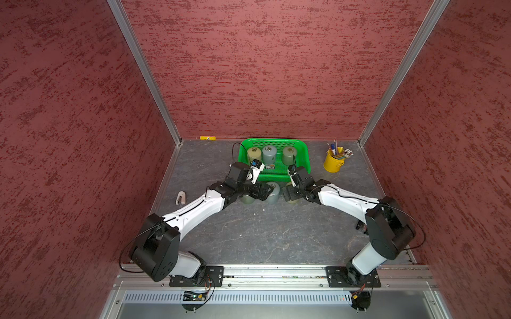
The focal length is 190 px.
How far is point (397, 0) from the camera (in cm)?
71.7
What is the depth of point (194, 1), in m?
0.714
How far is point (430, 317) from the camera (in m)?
0.695
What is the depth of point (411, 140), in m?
0.871
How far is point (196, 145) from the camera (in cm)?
120.5
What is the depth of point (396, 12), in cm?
74.4
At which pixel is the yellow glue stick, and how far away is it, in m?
(209, 138), 1.247 m
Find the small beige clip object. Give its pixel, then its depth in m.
(181, 195), 0.960 m
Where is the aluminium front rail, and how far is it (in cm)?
(241, 284), 74.6 cm
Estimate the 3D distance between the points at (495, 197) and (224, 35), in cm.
106.4
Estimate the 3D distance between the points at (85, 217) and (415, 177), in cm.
126.8
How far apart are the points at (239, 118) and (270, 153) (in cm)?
28.7
